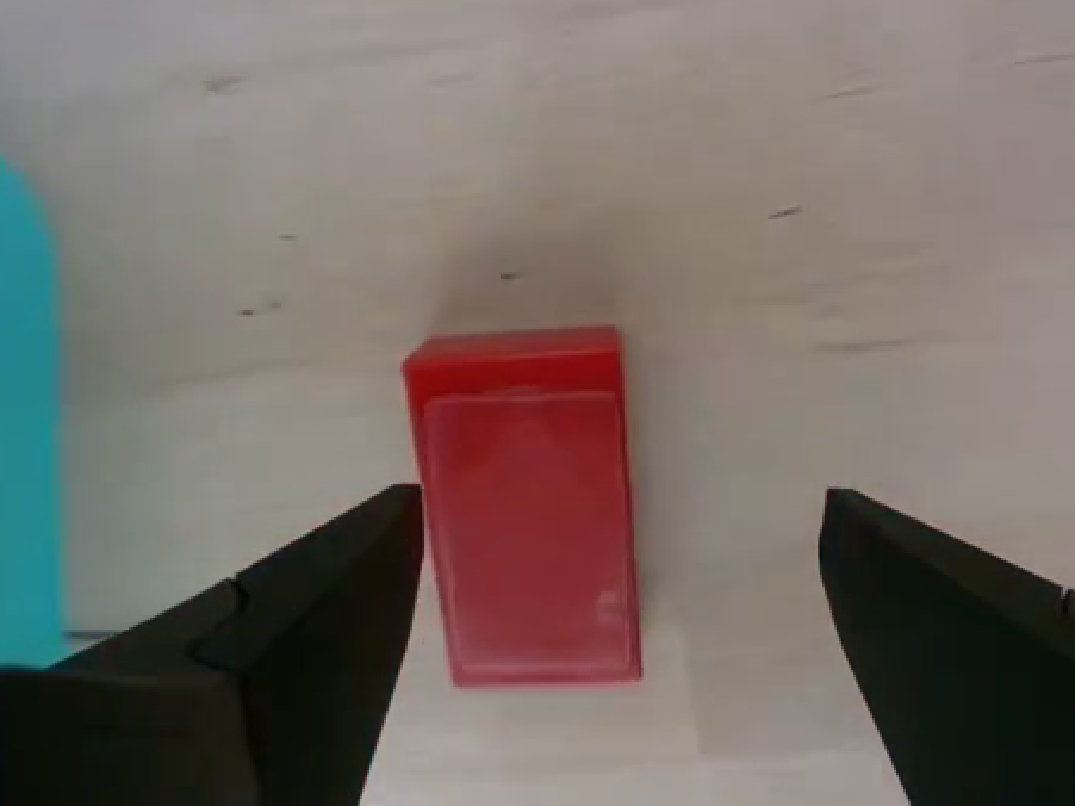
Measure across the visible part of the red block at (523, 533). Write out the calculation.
Real span ≈ 6.4 cm
Edges: (510, 335), (533, 682)
Apparent span = sqrt((533 - 510)^2 + (682 - 335)^2) = 348 px
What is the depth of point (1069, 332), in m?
0.13
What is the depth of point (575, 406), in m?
0.12
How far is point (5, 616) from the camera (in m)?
0.16
